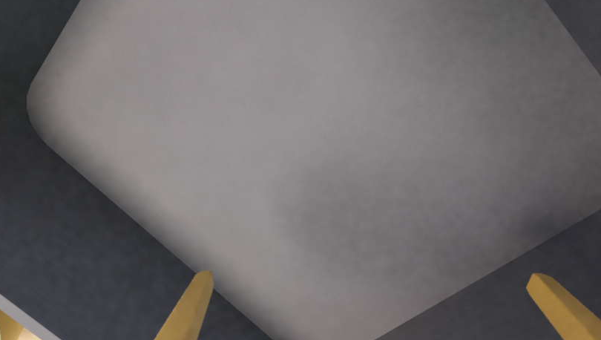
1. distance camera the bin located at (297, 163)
12.8 cm.
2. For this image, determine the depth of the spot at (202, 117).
12.6 cm.
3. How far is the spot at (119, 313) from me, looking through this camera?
11.6 cm.
